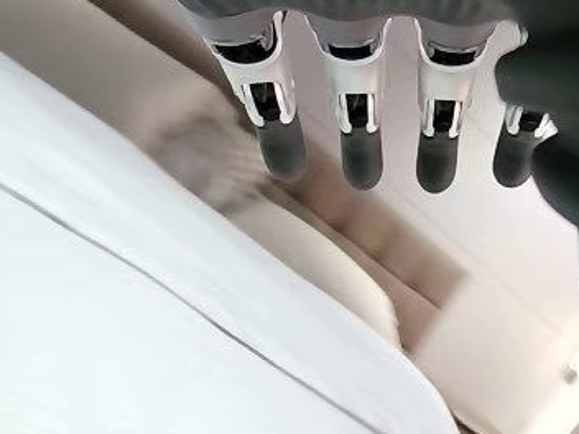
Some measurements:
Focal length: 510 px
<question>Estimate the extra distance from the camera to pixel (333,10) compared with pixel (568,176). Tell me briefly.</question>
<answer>Close to 3 cm.</answer>
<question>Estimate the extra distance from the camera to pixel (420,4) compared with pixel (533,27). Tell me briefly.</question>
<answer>Close to 2 cm.</answer>
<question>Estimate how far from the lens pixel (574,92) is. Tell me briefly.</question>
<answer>Close to 6 cm.</answer>
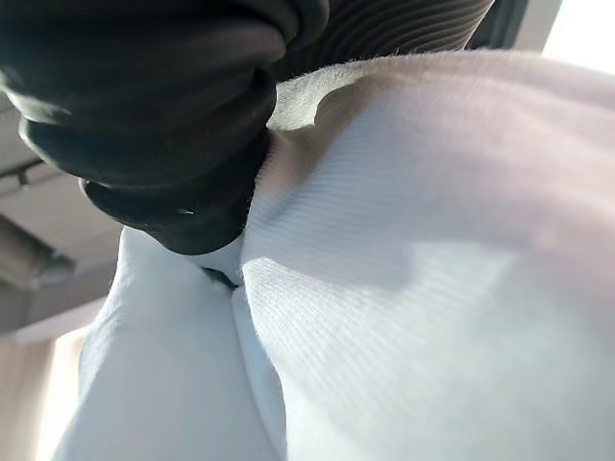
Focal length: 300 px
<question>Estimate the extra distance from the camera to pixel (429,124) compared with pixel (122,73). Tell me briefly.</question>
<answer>Close to 4 cm.</answer>
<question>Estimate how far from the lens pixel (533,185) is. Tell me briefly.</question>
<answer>Close to 8 cm.</answer>
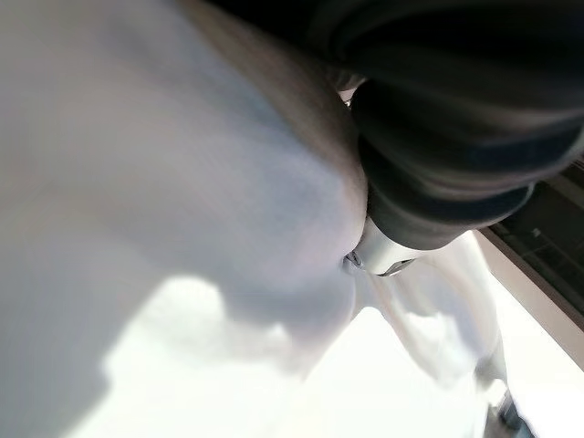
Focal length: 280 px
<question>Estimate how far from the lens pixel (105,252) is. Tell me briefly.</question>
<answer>Close to 8 cm.</answer>
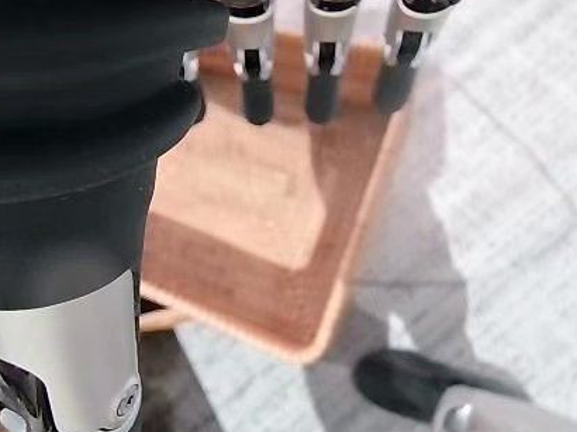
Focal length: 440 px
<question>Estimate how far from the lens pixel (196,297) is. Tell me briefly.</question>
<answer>Close to 46 cm.</answer>
